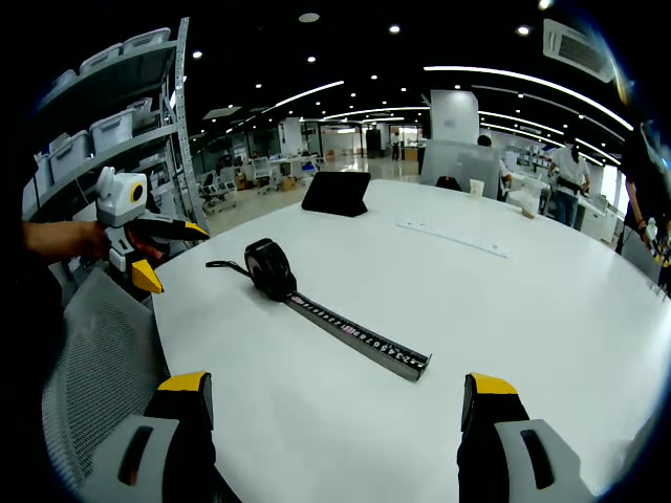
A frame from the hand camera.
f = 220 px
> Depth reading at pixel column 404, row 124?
456.9 centimetres
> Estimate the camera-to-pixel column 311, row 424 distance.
16.8 centimetres
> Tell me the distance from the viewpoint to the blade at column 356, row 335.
25.1 centimetres
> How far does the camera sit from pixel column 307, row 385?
20.7 centimetres
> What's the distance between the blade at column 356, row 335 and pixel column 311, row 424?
11.6 centimetres
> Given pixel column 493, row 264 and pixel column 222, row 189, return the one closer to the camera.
Pixel column 493, row 264
